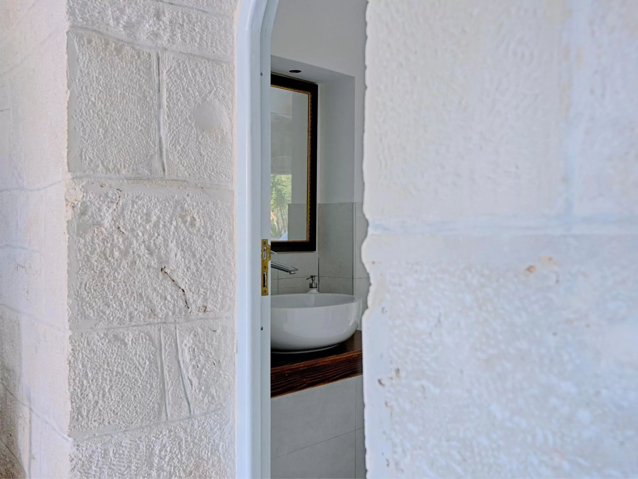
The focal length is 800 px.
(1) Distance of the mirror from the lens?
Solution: 4.13m
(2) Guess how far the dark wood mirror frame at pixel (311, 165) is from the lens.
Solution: 4.21m
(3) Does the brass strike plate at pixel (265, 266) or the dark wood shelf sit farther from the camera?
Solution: the dark wood shelf
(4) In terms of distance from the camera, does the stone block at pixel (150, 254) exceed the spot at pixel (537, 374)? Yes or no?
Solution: yes
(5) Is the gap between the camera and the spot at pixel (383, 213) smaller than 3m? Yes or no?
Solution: yes
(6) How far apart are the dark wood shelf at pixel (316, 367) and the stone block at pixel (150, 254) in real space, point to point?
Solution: 1.41m
